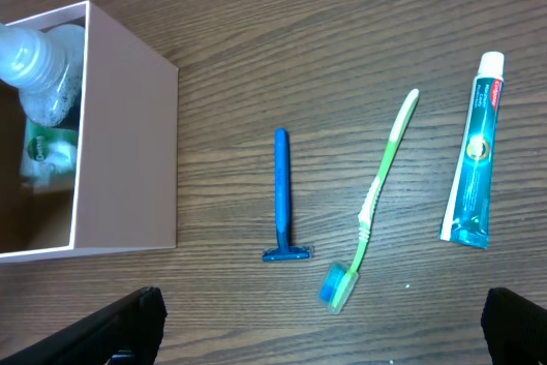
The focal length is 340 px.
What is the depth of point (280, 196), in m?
0.28
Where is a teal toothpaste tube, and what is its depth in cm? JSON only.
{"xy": [464, 223], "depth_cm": 24.2}
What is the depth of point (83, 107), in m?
0.23
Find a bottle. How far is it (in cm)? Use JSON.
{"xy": [35, 57], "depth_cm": 22.3}
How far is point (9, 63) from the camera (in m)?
0.22
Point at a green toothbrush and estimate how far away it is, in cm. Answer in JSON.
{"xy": [340, 278], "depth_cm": 25.7}
